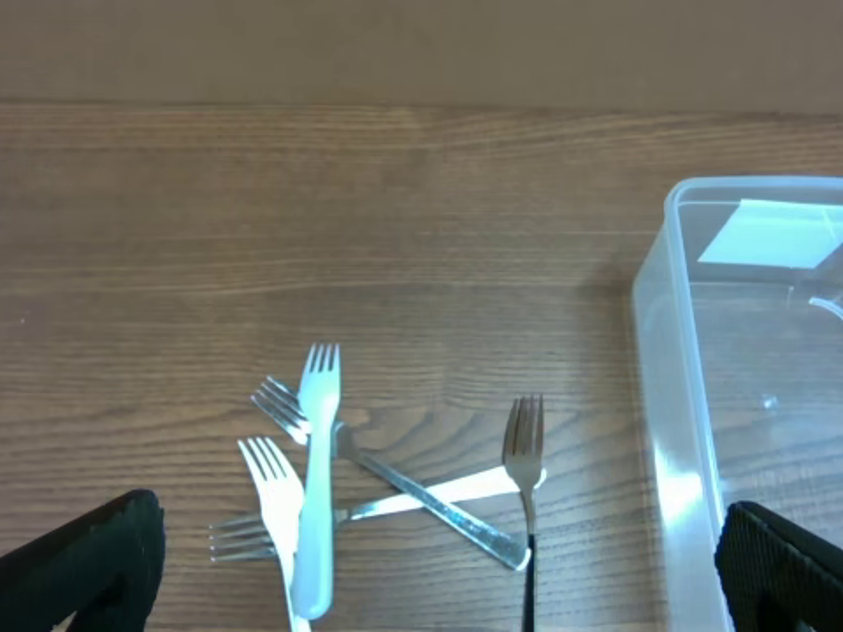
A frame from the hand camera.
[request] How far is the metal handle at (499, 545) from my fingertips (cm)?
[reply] 25.4 centimeters.
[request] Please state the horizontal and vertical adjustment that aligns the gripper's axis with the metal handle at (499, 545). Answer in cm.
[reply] Right 3.2 centimeters and down 19.0 centimeters.
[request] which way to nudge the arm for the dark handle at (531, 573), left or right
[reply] Right.
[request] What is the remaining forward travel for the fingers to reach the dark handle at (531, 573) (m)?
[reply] 0.155 meters.
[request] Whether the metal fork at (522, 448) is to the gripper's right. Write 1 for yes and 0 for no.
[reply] 1
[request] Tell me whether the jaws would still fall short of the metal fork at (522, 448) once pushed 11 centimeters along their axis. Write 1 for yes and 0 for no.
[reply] 1
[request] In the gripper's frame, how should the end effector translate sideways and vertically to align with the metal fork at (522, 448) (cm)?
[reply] Right 4.8 centimeters and down 15.5 centimeters.
